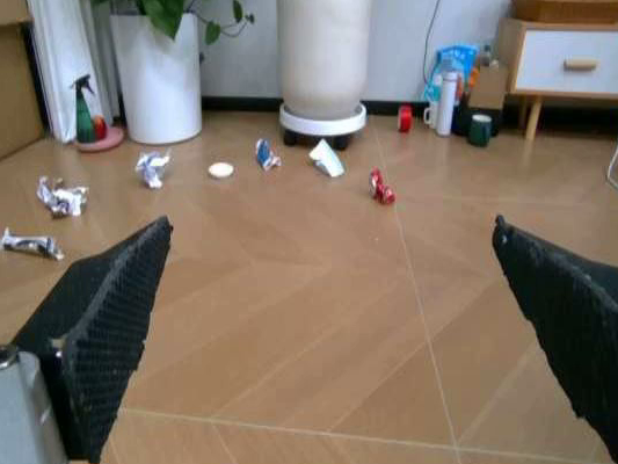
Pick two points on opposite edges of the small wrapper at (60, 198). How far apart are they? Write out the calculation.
Physical size ≈ 16.0 cm
Edges: (37, 195), (85, 202)
Size in pixels = √((85 - 37)² + (202 - 195)²) = 49 px
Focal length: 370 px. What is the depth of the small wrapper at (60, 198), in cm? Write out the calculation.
Distance = focal length × physical size / size in pixels = 370 × 16.0 / 49 = 120.8 cm
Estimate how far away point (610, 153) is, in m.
1.598
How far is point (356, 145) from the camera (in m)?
1.673
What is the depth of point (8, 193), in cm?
130.5
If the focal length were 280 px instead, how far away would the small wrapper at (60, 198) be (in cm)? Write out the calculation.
Distance = focal length × physical size / size in pixels = 280 × 16.0 / 49 = 91.4 cm
